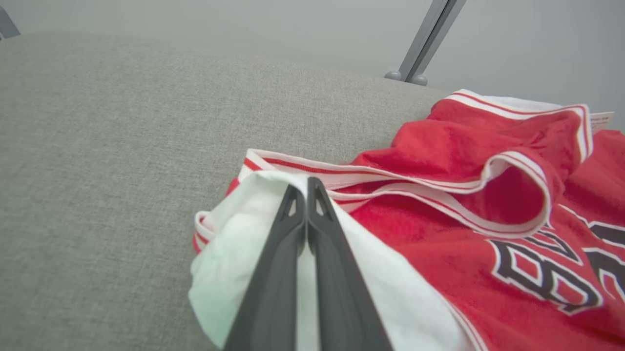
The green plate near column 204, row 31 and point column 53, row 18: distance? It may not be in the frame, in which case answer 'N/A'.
N/A

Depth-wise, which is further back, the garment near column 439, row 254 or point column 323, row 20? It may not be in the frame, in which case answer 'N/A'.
Point column 323, row 20

